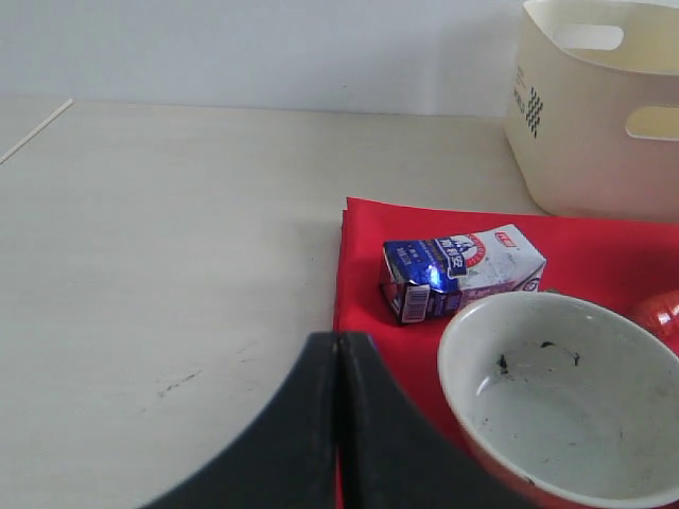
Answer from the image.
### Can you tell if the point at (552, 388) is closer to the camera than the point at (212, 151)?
Yes.

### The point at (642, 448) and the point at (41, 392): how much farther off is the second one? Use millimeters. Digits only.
46

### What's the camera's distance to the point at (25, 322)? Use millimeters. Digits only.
360

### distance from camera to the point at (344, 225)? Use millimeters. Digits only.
438

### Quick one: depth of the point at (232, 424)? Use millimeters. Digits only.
300

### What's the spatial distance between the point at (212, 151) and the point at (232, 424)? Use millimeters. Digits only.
346

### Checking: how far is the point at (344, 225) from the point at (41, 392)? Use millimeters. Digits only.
242

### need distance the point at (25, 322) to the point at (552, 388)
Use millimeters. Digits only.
344

